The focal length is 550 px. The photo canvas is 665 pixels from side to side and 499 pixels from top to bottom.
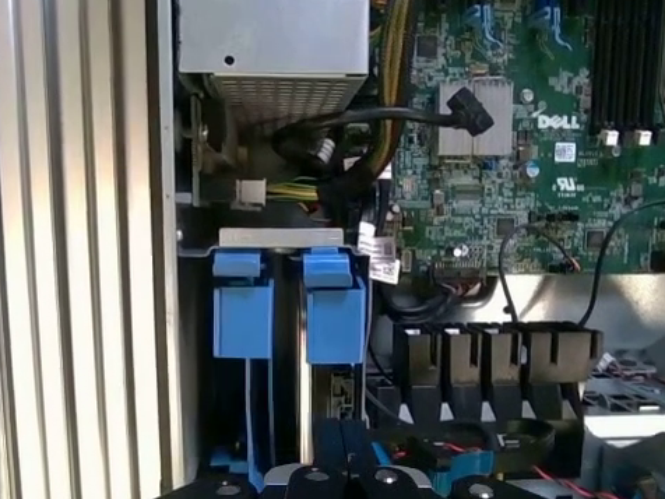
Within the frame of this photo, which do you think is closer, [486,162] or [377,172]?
[377,172]

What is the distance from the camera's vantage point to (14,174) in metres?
0.335

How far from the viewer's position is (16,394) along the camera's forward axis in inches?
13.58

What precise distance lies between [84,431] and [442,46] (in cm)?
33.5

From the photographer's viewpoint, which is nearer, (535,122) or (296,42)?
(296,42)

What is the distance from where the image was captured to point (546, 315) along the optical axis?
1.215 feet

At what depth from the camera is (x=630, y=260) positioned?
1.190 ft

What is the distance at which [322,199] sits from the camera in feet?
0.885

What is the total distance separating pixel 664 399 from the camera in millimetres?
305

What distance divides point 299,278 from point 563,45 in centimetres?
22.7

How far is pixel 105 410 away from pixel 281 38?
279 mm

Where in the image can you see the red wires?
(570, 485)

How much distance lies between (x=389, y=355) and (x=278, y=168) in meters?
0.134

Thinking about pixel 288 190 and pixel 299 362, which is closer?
pixel 299 362

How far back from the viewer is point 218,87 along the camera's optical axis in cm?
19.8

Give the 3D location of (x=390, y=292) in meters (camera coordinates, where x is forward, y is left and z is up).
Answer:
(0.342, -0.035, -0.027)

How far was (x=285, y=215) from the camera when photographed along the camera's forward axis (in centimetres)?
28.3

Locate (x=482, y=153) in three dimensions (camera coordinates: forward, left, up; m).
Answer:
(0.339, -0.089, 0.057)
